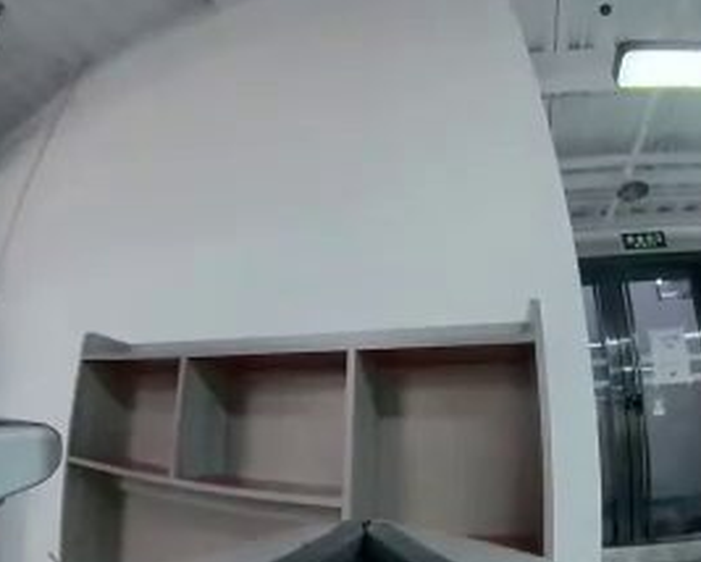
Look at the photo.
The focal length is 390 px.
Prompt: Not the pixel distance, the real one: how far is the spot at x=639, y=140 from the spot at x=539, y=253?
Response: Approx. 2.03 m.

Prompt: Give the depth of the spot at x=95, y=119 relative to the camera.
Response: Approx. 1.48 m.

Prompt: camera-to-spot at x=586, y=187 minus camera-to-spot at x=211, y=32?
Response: Approx. 0.98 m.

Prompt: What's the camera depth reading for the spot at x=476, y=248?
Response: Approx. 0.69 m.

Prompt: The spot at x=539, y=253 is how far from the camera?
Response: Approx. 0.65 m.

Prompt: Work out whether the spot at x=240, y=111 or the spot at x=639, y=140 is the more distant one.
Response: The spot at x=639, y=140.

